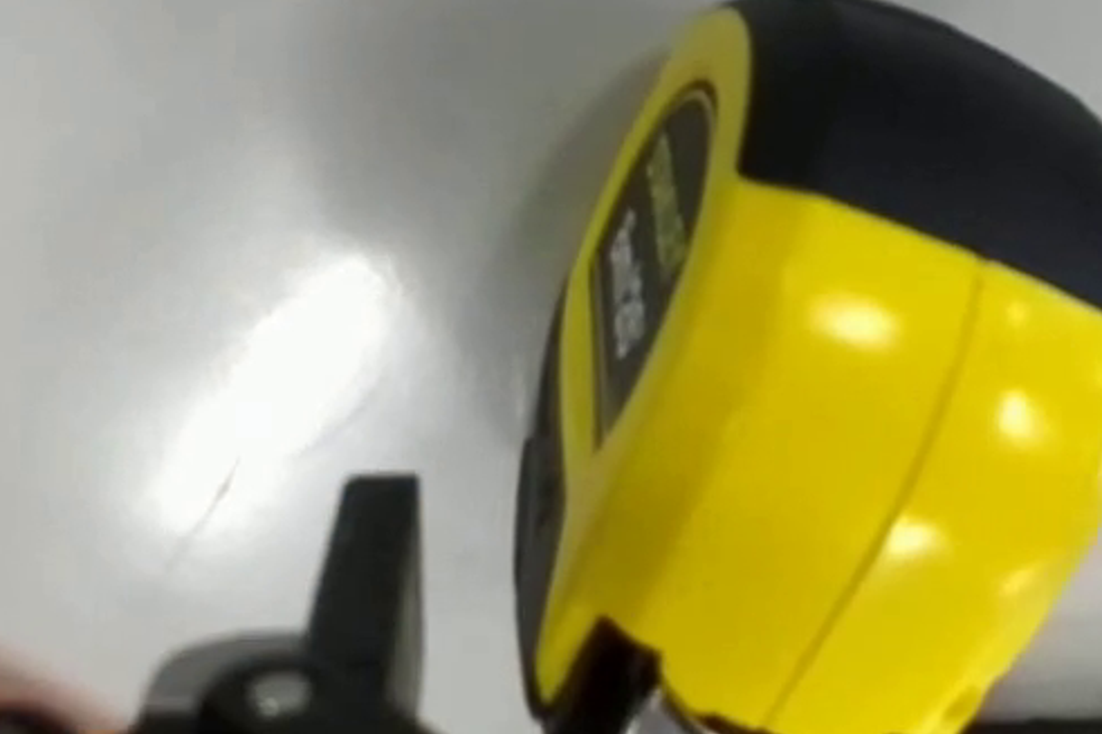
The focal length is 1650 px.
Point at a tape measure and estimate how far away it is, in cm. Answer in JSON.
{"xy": [862, 416], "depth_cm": 14.4}
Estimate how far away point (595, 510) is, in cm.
15.6
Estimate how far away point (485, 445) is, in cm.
22.9
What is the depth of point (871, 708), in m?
0.154
